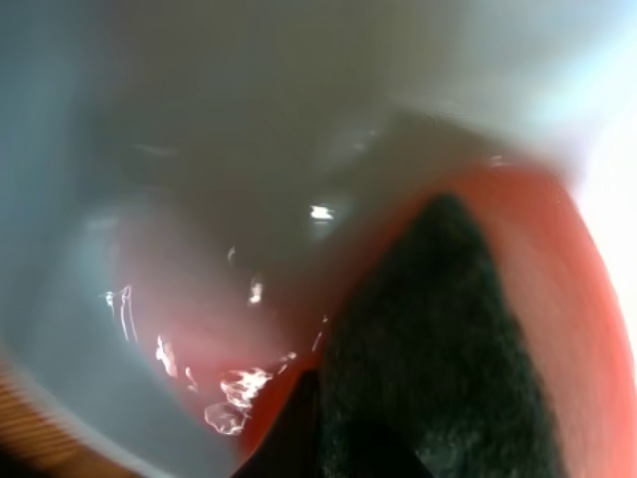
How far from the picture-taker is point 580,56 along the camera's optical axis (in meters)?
0.063

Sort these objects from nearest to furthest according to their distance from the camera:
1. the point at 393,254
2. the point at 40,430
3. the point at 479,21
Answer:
the point at 479,21 < the point at 393,254 < the point at 40,430

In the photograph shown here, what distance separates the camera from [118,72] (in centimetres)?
6.5

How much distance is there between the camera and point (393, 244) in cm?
8.2

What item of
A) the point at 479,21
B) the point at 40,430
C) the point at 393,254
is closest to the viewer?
the point at 479,21

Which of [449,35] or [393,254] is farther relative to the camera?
[393,254]

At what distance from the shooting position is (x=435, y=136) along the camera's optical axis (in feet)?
0.236

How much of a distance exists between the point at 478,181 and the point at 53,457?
0.481 feet

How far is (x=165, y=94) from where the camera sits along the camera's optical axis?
6.7 centimetres

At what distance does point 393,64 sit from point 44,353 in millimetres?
102

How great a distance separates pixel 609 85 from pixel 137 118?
0.074m

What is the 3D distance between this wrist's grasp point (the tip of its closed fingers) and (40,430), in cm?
9.0

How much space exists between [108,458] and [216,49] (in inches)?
5.18

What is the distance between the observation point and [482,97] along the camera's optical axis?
0.068 m

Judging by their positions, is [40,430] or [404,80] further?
[40,430]

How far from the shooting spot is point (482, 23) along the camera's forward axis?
62 millimetres

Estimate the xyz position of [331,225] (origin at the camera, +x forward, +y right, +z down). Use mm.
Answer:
(82, 2, -3)

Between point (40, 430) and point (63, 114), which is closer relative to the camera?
point (63, 114)

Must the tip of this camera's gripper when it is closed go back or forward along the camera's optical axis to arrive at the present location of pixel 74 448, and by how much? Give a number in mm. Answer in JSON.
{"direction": "forward", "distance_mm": 37}

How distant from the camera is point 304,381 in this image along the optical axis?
8.7cm

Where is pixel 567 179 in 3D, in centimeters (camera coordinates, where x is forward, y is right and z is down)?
(7.6, 4.5, -1.1)

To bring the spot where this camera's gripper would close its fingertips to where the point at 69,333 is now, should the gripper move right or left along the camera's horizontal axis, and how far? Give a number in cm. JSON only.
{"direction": "left", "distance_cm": 5.8}

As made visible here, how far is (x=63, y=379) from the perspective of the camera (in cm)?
11.0

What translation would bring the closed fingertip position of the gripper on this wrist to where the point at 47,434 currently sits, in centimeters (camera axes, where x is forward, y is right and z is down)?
(3.1, -8.1, 2.3)

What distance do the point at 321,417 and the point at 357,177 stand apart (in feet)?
0.137

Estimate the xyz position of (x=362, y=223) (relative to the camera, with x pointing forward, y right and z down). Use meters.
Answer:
(0.081, 0.008, -0.003)

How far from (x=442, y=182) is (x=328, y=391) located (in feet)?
0.144
